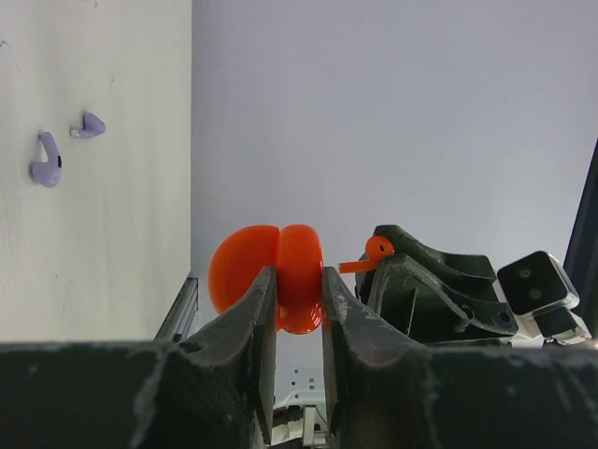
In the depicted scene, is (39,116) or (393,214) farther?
(393,214)

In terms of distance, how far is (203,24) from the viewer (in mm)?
688

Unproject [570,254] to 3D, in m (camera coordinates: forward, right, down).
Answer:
(0.911, 0.672, 0.079)

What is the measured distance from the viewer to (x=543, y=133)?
0.82 meters

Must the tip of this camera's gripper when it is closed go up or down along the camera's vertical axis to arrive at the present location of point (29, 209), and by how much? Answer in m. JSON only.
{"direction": "up", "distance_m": 0.028}

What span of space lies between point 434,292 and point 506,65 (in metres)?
0.77

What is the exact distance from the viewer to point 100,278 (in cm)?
30.5

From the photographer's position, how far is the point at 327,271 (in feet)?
0.43

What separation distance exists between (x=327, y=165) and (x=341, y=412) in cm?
73.9

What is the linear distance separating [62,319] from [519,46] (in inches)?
36.59

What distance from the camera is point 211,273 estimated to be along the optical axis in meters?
0.16

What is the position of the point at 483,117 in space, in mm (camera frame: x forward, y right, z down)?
(799, 395, -235)

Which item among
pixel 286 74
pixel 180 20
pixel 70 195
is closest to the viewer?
pixel 70 195

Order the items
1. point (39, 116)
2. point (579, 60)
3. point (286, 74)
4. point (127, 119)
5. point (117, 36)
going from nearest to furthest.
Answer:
point (39, 116) < point (117, 36) < point (127, 119) < point (286, 74) < point (579, 60)

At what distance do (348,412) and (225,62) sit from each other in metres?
0.75

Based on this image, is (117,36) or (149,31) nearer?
(117,36)

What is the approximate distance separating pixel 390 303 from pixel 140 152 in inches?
12.27

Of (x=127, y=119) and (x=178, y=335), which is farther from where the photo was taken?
(x=178, y=335)

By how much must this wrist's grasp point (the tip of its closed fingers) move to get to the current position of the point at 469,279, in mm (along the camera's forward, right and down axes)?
(109, 120, 20)

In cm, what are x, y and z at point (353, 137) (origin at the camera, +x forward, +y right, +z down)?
(77.4, 10.4, -18.2)

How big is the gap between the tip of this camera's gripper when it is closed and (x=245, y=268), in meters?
0.03

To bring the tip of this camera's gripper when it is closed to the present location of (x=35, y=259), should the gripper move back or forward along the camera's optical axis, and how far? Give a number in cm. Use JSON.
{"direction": "forward", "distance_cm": 6.3}

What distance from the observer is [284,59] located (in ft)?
2.37

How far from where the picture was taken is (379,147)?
30.94 inches

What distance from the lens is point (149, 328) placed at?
1.530 ft

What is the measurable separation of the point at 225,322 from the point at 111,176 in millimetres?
285

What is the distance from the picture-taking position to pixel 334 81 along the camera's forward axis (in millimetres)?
742
